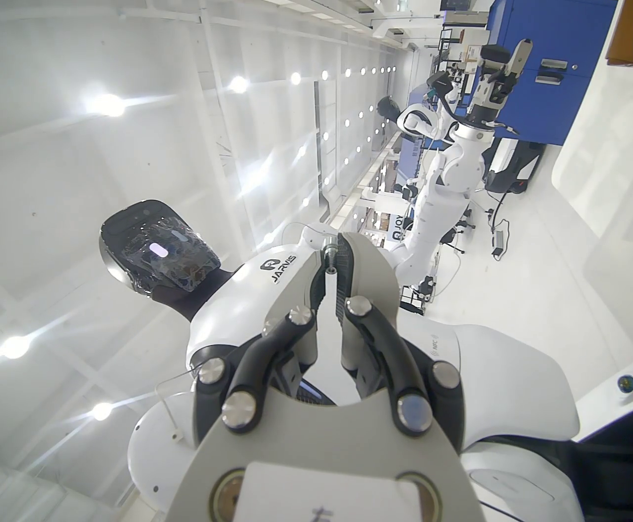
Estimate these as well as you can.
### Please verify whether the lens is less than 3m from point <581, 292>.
yep

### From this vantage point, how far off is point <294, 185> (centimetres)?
486.0cm

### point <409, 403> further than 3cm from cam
yep

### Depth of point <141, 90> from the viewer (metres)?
2.331m

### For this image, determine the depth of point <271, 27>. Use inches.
131.6in

